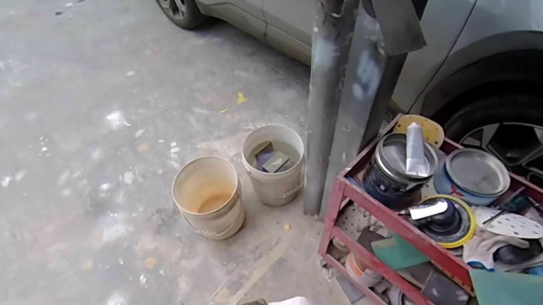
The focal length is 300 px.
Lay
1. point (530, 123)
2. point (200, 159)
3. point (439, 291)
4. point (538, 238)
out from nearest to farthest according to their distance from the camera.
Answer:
point (538, 238)
point (439, 291)
point (530, 123)
point (200, 159)

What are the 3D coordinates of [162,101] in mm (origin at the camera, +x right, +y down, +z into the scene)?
(-740, -348, 2007)

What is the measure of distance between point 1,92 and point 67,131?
2.199 ft

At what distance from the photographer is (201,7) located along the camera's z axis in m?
2.03

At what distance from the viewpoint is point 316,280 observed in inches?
53.77

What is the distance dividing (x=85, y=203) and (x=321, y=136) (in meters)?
1.38

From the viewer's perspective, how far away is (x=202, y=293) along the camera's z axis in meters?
1.36

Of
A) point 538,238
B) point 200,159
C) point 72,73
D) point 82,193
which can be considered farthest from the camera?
point 72,73

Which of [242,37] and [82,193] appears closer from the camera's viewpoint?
[82,193]

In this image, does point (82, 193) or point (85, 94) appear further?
point (85, 94)

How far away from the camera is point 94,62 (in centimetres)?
223.5

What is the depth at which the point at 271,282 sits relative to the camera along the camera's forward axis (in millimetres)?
1346

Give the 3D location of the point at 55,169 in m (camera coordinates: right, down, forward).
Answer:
(-1.267, 0.097, 1.739)

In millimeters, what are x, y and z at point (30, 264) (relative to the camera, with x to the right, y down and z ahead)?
(-1167, 542, 1434)

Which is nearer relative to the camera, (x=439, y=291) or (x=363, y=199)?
(x=363, y=199)

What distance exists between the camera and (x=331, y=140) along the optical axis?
995 mm

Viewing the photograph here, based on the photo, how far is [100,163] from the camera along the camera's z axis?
1.76 m

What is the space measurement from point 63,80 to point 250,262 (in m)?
1.90

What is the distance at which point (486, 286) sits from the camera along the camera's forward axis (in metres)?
0.65

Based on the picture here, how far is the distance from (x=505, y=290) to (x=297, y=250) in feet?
2.95

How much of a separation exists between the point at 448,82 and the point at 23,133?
2.37m

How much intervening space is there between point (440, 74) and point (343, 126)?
59.1 cm

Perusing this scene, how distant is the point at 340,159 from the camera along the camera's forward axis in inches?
39.53
